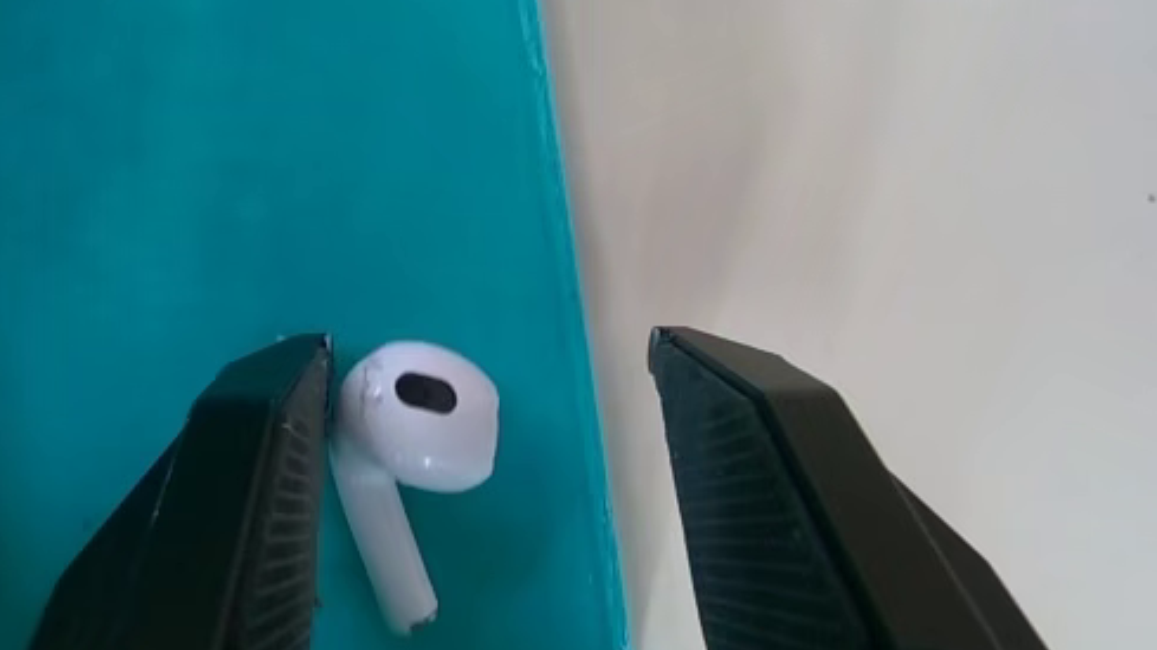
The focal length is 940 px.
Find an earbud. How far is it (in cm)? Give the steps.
Location: (417, 417)
Opposite edges: (394, 629), (426, 343)
Size in the image = √((426 − 394)² + (629 − 343)²) = 288 px
Physical size ≈ 3.3 cm
Depth = focal length × physical size ÷ size in the image = 940 × 3.3 ÷ 288 = 10.8 cm
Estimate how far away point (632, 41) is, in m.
0.127
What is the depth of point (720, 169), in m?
0.128
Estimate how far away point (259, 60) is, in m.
0.116
